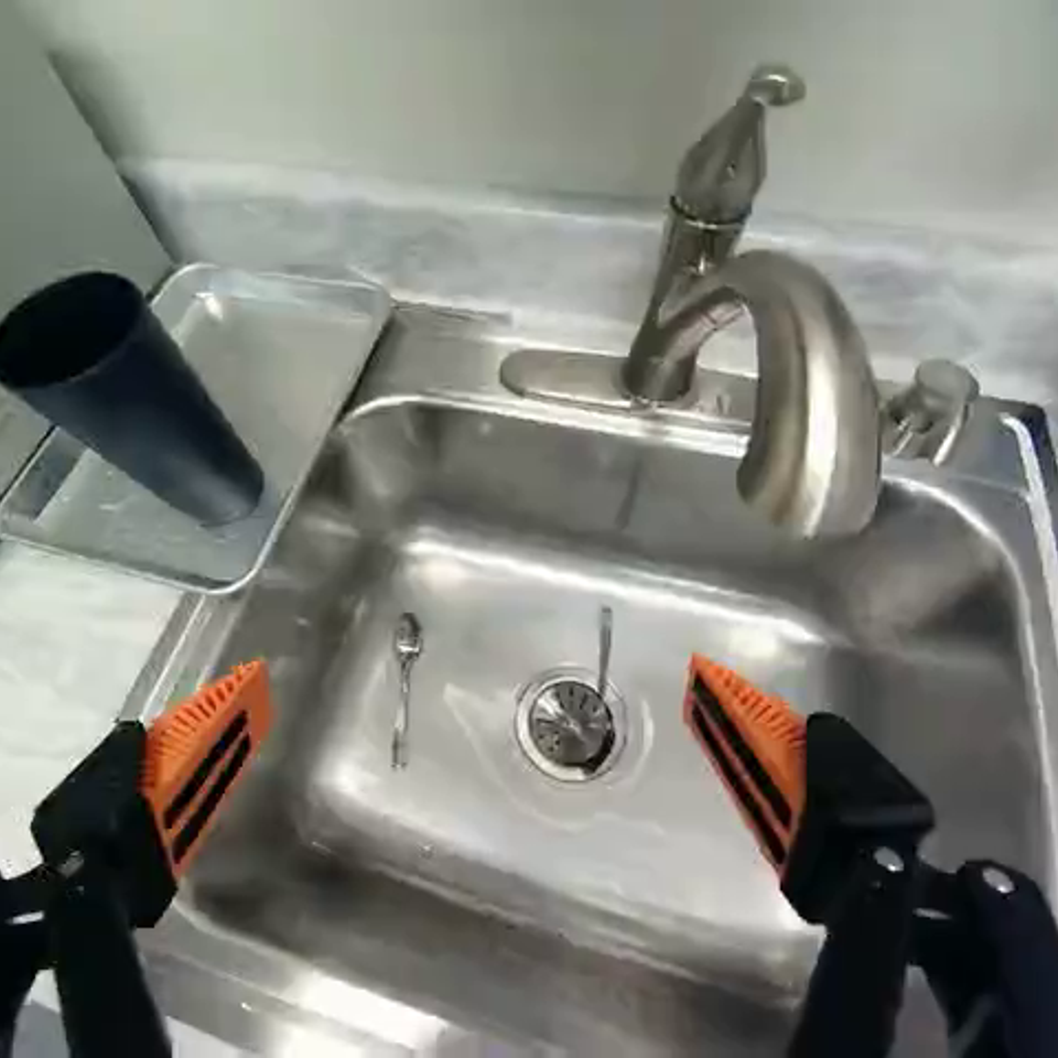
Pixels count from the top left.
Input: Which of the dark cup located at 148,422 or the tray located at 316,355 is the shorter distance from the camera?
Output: The dark cup sits closer.
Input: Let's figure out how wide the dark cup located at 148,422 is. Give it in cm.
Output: Looks like 7.8cm.
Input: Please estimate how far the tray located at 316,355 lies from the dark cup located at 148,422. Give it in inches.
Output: My estimate is 8.6in.
